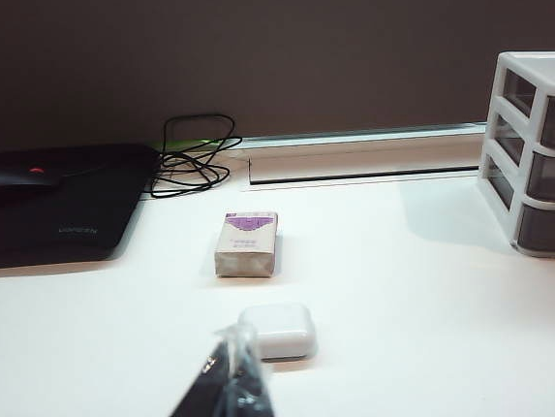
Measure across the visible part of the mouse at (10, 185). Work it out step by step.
Physical size: about 4.2 cm
Edge pixels: (9, 168), (11, 201)
Apparent size = sqrt((11 - 9)^2 + (201 - 168)^2) = 33 px
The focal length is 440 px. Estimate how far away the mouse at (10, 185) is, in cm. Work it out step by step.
Depth = focal length * physical size / apparent size = 440 * 4.2 / 33 = 56.0 cm
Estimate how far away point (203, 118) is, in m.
0.671
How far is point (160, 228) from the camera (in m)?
0.494
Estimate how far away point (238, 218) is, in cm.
44.6
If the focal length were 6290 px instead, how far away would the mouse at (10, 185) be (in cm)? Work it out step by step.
Depth = focal length * physical size / apparent size = 6290 * 4.2 / 33 = 800.5 cm
